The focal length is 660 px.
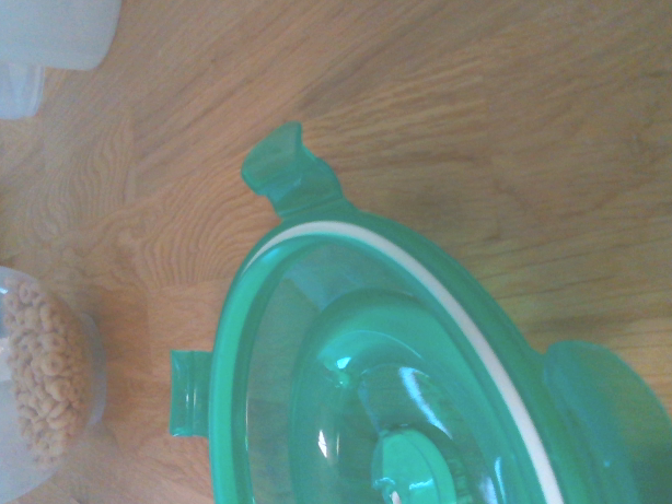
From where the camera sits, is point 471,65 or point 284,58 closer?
point 471,65

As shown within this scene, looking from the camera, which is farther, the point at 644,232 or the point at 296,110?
the point at 296,110

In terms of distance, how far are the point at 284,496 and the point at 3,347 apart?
0.222 meters

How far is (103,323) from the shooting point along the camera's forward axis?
42.1cm

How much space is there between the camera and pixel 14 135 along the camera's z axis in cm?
57.6

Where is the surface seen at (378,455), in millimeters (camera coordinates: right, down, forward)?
(13, 61, 201)

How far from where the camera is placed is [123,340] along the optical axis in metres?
0.394

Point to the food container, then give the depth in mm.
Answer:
(42, 383), 378 mm

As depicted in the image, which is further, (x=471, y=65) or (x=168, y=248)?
(x=168, y=248)

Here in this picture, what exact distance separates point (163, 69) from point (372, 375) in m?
0.199

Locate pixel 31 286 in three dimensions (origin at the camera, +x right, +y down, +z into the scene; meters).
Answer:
(-0.183, 0.021, 0.403)

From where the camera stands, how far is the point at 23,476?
1.242ft

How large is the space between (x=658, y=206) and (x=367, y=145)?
0.093 meters

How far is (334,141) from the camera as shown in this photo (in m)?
0.220

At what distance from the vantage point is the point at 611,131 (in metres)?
0.143

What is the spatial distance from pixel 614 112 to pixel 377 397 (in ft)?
0.352

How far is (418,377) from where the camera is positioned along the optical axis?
188 mm

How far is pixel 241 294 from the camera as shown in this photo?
21.5 cm
